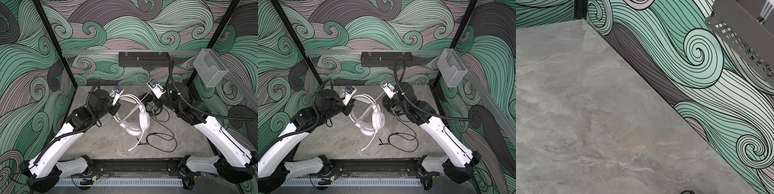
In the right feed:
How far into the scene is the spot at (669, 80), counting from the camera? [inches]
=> 29.2
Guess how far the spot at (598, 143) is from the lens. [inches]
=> 23.0
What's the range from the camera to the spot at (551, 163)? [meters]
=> 0.529
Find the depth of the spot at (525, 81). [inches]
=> 25.8
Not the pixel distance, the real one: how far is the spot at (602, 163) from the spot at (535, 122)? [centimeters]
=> 17.1
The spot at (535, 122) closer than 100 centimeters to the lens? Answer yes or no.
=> Yes.
